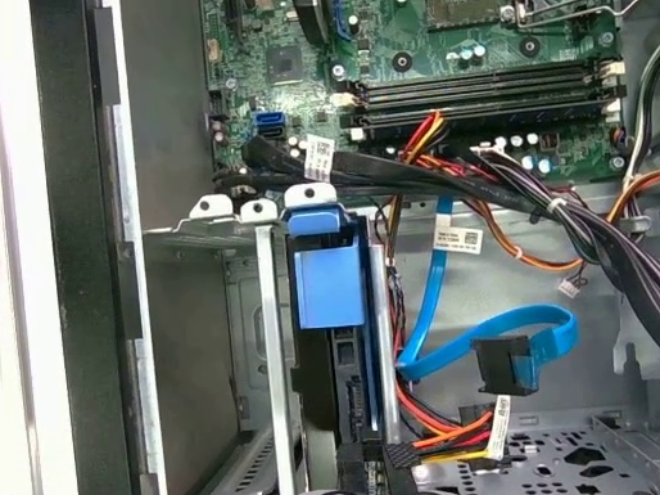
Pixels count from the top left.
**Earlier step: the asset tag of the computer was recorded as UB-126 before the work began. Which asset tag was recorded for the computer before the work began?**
The recorded asset tag was UB-126.

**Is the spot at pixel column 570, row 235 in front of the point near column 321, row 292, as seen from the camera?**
no

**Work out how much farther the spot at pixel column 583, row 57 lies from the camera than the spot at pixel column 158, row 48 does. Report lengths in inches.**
2.1

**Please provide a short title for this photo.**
Interior of an Open Desktop Computer

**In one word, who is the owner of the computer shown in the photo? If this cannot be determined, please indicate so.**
Unknown

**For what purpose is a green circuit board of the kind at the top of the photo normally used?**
Connecting a computer's electronic components

